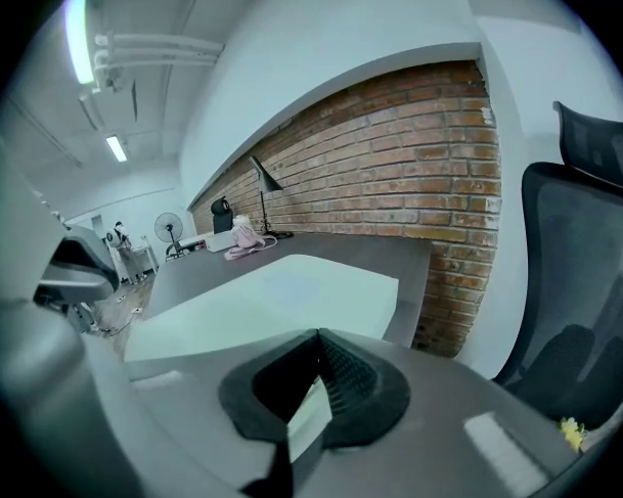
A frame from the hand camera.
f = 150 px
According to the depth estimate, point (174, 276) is fifty-three centimetres from the camera.
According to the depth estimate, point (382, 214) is sixty-two centimetres from the camera.
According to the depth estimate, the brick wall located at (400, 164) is fifty-one centimetres from the camera.
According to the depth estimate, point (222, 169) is one hundred thirty-nine centimetres from the camera.
